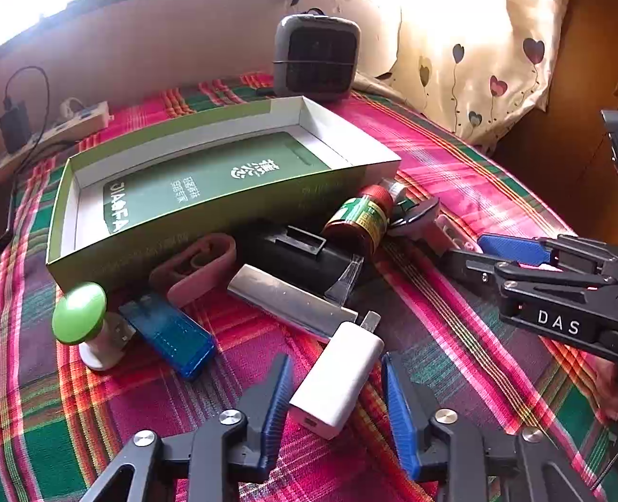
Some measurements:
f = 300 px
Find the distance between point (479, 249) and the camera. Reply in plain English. About 7.3 inches.
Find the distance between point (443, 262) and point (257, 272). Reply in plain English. Straight line: 4.8 inches.
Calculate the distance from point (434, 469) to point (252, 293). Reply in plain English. Looks like 4.4 inches.
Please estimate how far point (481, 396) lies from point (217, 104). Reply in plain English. Looks like 17.0 inches.
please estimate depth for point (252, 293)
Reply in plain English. Roughly 5.7 inches from the viewpoint.
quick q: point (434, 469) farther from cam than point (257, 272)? no
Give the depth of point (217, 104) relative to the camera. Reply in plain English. It's roughly 14.4 inches from the lens.
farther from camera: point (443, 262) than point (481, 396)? yes
